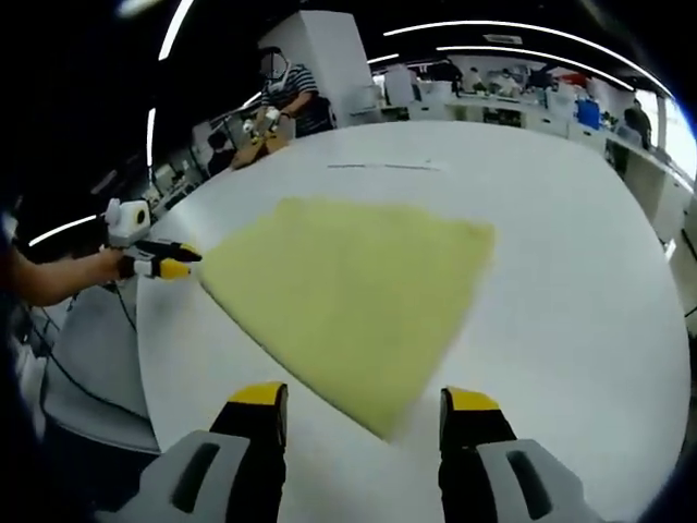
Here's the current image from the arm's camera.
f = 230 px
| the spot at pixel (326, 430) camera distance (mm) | 124 |
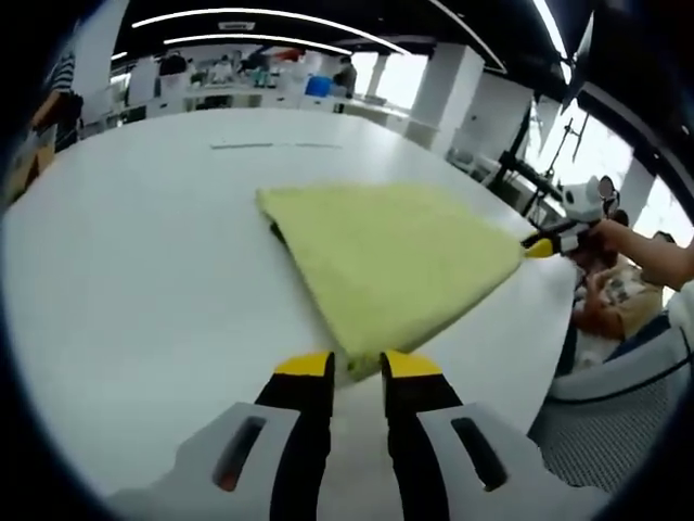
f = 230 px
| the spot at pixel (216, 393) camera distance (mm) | 95 |
